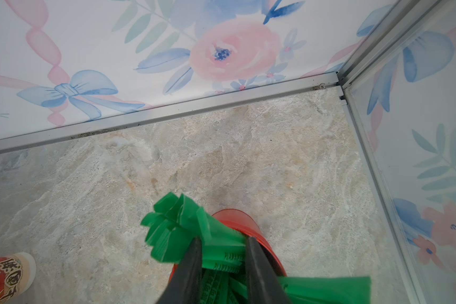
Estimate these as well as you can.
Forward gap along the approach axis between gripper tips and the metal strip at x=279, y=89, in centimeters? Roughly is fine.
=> 30 centimeters
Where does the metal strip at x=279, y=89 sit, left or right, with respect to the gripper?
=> right
